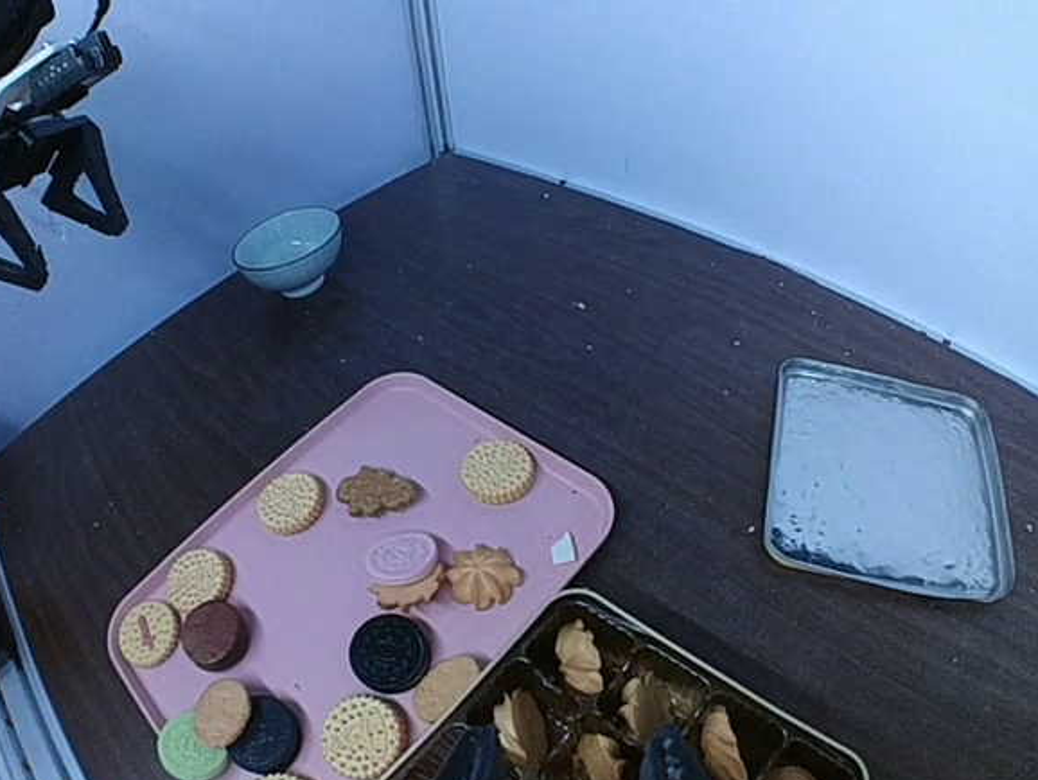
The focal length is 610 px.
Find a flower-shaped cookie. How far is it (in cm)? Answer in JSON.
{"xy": [483, 576], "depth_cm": 34.5}
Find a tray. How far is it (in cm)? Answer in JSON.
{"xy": [299, 592], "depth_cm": 34.7}
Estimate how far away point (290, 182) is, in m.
0.656
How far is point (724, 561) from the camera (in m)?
0.358
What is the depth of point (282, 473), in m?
0.408
